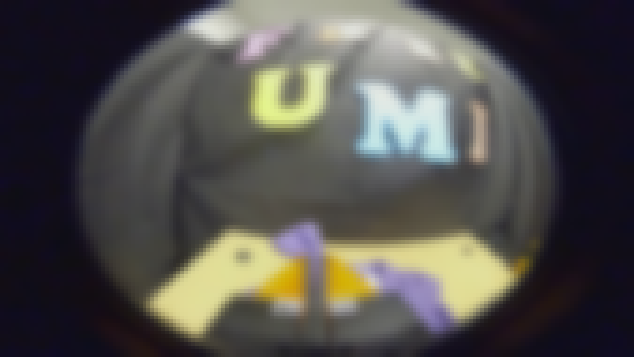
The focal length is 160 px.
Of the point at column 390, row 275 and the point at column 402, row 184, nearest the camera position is the point at column 390, row 275.
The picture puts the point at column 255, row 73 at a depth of 48.1 centimeters.
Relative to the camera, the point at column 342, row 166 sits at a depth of 50.1 centimeters.
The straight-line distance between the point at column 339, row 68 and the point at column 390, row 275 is 74.8 centimeters.
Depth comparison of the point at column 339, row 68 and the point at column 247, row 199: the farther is the point at column 247, row 199.
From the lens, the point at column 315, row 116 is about 48.5 centimeters away.
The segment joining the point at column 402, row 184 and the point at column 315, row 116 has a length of 37.8 centimeters.
